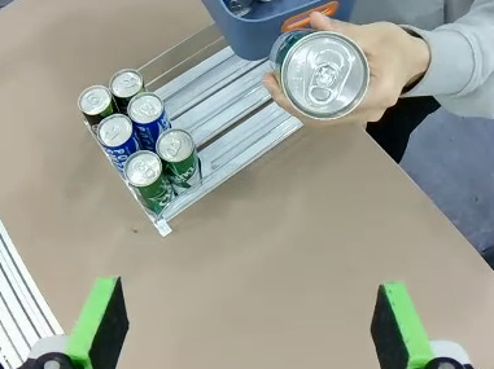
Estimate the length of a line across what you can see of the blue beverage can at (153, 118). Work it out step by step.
Actual size ~ 4.8 cm
Endpoints: (134, 127), (165, 114)
Apparent size = sqrt((165 - 134)**2 + (127 - 114)**2) = 34 px
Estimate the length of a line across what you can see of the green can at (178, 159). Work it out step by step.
Actual size ~ 4.8 cm
Endpoints: (163, 165), (196, 153)
Apparent size = sqrt((196 - 163)**2 + (165 - 153)**2) = 35 px
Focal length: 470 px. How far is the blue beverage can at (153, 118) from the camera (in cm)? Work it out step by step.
Distance = focal length * actual size / apparent size = 470 * 4.8 / 34 = 66.4 cm
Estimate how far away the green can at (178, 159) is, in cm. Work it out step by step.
Distance = focal length * actual size / apparent size = 470 * 4.8 / 35 = 64.5 cm
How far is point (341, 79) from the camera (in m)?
0.347
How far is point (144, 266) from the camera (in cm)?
69.9
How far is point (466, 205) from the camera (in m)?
1.674
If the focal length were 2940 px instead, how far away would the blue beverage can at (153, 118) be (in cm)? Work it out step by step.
Distance = focal length * actual size / apparent size = 2940 * 4.8 / 34 = 415.1 cm
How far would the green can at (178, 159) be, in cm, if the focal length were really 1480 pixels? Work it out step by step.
Distance = focal length * actual size / apparent size = 1480 * 4.8 / 35 = 203.0 cm
